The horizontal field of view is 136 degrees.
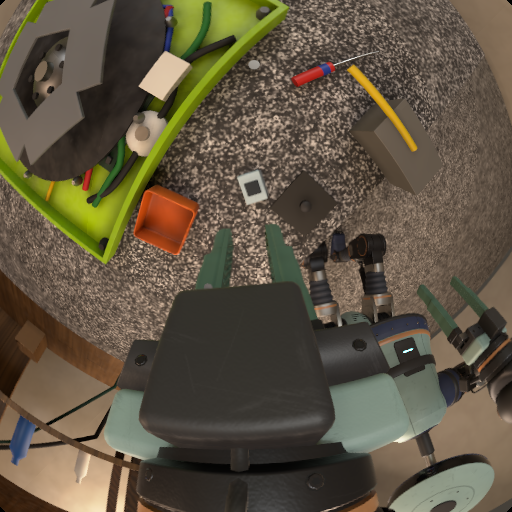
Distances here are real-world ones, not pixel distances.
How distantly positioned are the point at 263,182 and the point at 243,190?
0.04m

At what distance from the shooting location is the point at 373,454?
1.71 metres

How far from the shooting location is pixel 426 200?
115.8 centimetres

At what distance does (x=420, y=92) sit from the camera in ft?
0.95

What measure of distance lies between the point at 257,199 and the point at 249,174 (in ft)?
0.17

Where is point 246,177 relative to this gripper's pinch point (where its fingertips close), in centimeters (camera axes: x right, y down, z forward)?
(-1.2, -13.3, 22.4)

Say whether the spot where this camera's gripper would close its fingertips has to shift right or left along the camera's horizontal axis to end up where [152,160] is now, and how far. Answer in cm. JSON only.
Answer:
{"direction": "left", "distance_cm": 17.8}

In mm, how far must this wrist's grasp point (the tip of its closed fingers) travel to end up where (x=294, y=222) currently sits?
301

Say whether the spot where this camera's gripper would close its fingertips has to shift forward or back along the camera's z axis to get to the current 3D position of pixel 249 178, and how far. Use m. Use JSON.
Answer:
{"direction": "forward", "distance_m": 0.225}

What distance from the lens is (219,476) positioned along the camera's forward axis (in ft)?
0.07

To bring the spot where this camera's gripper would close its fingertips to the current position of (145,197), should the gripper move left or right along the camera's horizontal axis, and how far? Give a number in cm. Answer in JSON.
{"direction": "left", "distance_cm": 20.9}

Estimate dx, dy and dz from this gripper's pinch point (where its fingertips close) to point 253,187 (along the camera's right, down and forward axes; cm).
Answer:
(0.1, -11.5, 23.1)

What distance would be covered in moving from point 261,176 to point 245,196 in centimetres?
5.0

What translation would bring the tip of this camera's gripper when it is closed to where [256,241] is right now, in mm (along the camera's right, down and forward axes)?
(7, -17, 311)

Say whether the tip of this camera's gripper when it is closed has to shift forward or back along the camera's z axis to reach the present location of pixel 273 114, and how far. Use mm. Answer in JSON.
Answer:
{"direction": "forward", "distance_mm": 174}

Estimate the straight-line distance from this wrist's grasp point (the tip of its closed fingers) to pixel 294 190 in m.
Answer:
0.28

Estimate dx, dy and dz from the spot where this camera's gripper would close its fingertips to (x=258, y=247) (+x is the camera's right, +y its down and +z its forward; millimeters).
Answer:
(11, -4, 319)

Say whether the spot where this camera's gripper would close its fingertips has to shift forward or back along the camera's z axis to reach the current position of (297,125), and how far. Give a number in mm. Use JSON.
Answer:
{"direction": "forward", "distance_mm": 186}

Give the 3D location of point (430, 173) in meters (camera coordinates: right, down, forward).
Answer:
(0.338, -0.160, 0.301)

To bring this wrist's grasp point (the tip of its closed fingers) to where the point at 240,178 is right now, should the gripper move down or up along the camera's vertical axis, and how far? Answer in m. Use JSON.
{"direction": "up", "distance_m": 0.132}
